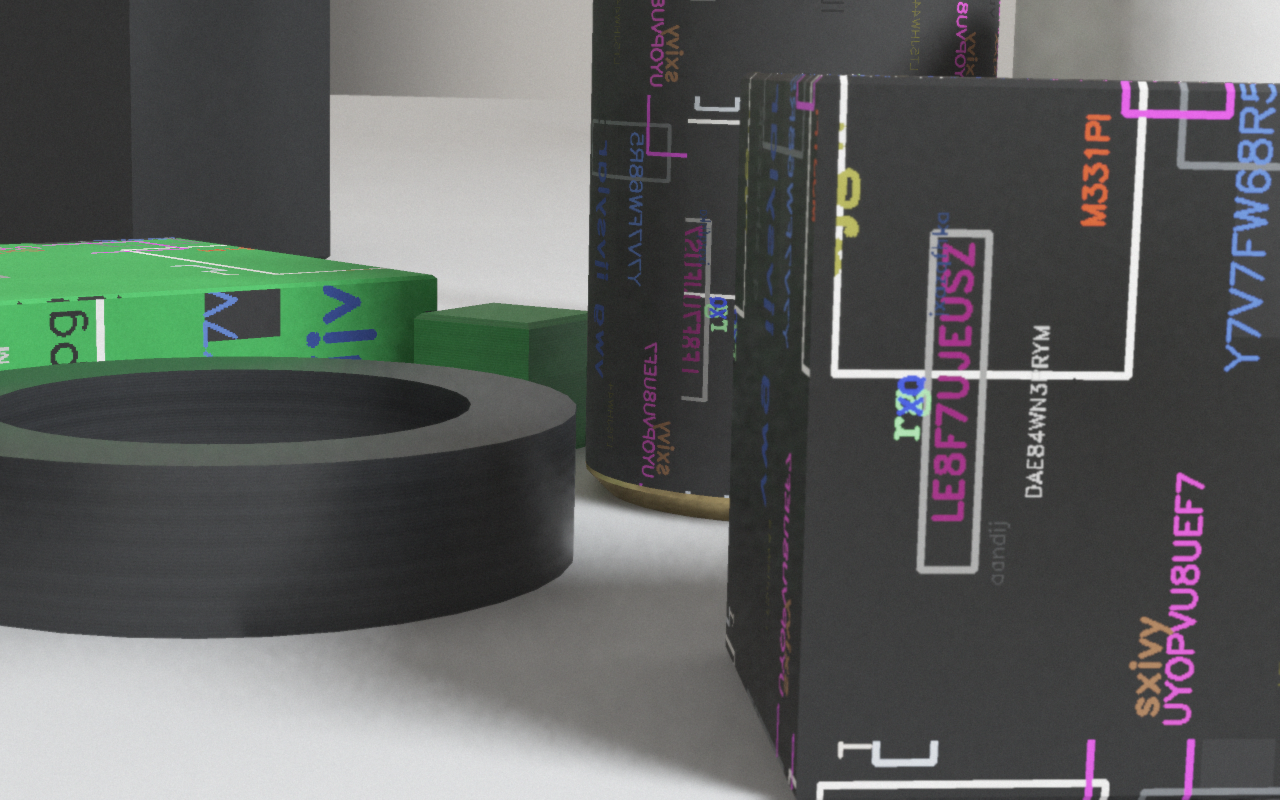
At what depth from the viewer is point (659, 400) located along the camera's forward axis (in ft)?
1.240

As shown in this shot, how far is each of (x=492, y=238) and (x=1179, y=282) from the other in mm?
761

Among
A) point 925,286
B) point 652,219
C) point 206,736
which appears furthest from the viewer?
point 652,219

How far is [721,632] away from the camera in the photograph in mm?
304

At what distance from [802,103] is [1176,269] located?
0.043m

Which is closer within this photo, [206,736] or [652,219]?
[206,736]

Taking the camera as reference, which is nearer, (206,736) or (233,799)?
(233,799)

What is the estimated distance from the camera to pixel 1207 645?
0.234m

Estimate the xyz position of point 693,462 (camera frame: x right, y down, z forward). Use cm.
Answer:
(0.9, 1.1, 37.5)

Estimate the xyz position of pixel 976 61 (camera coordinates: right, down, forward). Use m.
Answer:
(0.059, -0.059, 0.376)

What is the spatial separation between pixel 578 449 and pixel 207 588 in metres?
0.160

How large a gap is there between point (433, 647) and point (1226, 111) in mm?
129

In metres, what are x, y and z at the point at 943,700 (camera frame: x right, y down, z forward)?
(0.033, 0.032, 0.233)

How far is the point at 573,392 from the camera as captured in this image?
0.442 metres

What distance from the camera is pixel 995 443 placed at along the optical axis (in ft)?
0.751

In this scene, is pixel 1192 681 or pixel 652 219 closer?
pixel 1192 681

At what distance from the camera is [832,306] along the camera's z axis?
0.739 ft

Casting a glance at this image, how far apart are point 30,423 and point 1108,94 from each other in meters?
0.204

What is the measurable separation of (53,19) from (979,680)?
0.654 metres

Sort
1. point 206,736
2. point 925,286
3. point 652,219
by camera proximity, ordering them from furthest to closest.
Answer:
point 652,219 > point 206,736 > point 925,286

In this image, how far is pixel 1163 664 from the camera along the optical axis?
0.769ft

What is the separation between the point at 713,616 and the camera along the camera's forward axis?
0.313m

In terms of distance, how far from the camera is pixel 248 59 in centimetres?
81.2
